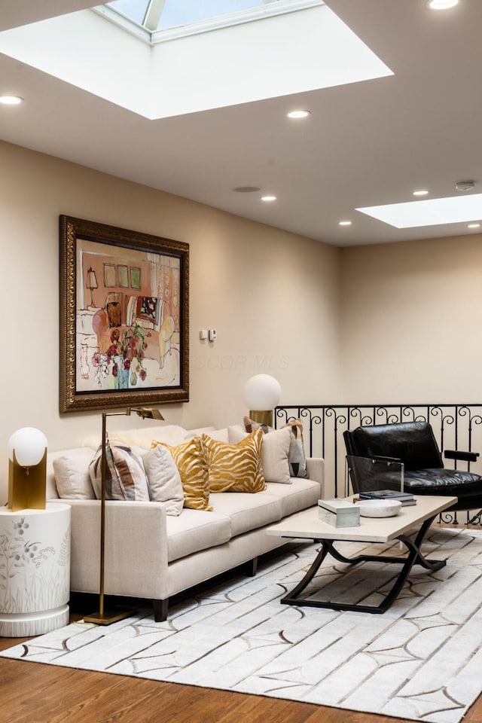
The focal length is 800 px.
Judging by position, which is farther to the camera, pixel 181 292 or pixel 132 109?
pixel 181 292

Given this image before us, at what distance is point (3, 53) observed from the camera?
353 centimetres

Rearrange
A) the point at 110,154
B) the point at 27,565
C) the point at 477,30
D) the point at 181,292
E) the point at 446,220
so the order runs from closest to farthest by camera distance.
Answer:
the point at 477,30
the point at 27,565
the point at 110,154
the point at 181,292
the point at 446,220

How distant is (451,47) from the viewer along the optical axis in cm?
347

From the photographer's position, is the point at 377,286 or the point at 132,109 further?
the point at 377,286

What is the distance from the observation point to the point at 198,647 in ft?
12.3

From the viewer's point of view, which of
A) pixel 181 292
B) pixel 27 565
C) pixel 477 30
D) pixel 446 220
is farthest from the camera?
pixel 446 220

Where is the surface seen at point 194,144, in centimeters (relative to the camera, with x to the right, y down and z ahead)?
(-28, -132, 488)

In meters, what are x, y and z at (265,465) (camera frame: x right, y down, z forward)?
(0.19, 0.79, 6.07)

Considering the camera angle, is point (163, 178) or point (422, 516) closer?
point (422, 516)

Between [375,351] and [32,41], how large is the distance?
611cm

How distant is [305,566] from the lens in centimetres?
538

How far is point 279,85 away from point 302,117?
1.14 feet

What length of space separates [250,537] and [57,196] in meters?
2.50

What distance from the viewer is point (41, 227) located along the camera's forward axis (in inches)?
196

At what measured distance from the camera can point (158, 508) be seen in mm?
4145

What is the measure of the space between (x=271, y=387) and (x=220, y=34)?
10.4 ft

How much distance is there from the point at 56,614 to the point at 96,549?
0.40m

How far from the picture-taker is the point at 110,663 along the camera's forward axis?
11.7 ft

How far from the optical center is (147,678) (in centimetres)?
337

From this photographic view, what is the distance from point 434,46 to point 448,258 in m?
5.35

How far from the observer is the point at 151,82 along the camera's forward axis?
14.6 ft

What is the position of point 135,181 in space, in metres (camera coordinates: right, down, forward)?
(-0.76, -1.31, 5.80)
